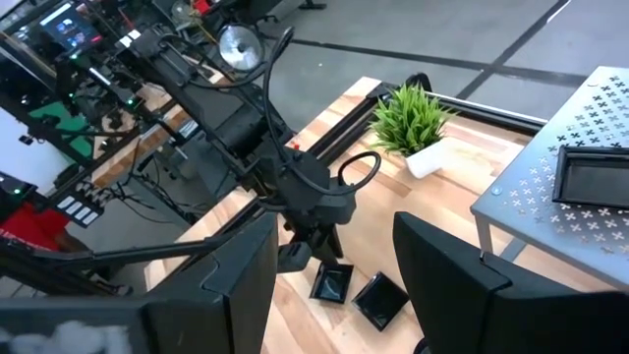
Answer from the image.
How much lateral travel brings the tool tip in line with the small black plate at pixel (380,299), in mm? right: 84
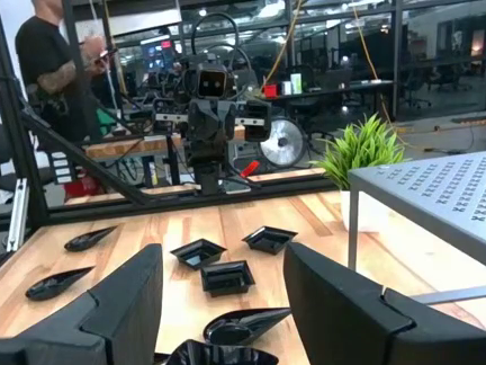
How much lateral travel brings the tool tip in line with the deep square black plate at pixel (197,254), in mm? left: 11
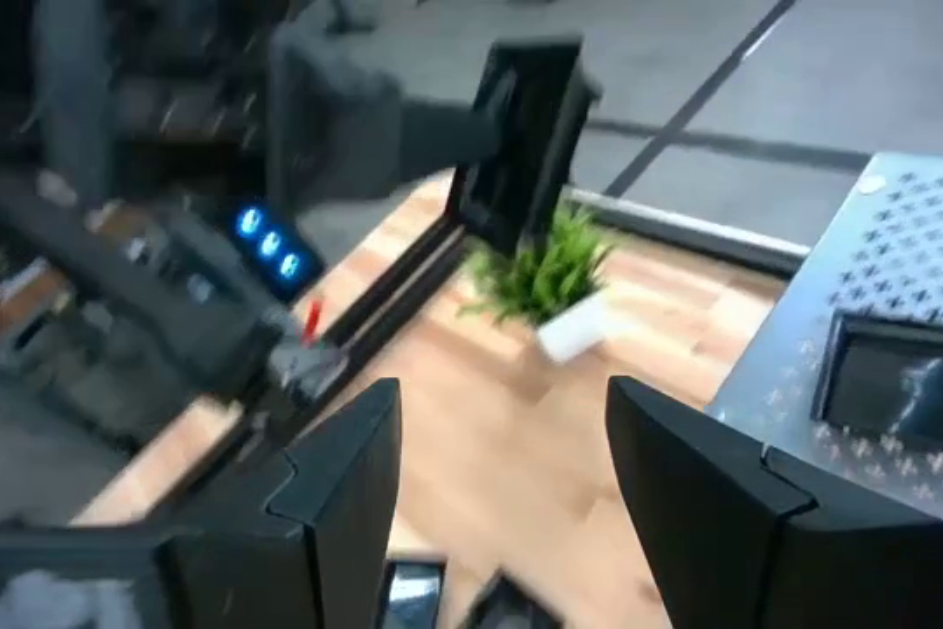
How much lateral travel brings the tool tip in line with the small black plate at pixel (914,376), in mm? right: 182
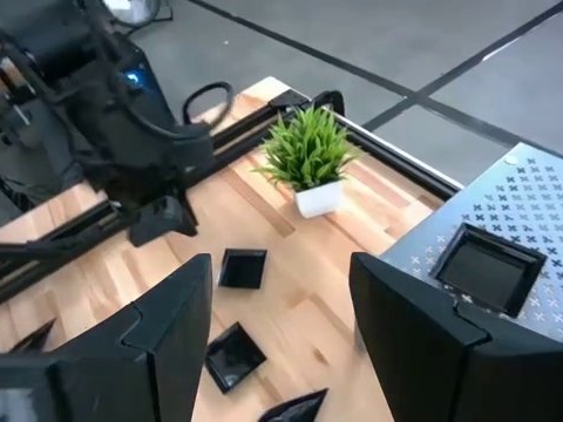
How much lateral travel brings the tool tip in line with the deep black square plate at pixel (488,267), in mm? right: 171
